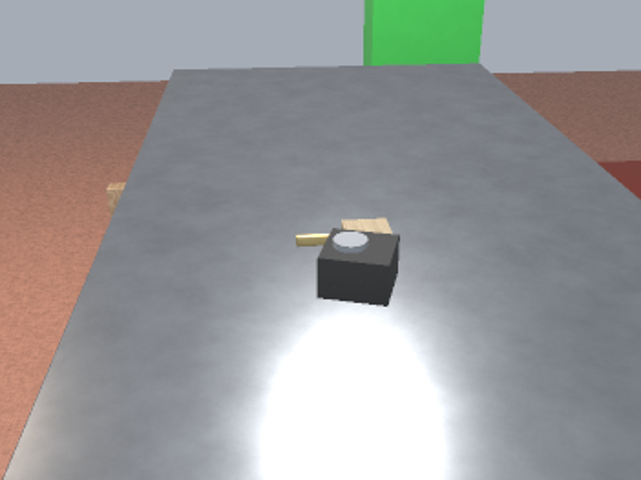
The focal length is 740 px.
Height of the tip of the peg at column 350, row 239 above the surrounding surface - 0.8 cm
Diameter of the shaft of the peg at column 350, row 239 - 4.0 cm
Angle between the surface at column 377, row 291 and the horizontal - 90°
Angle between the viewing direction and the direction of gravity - 63°
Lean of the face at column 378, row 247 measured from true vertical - 90°
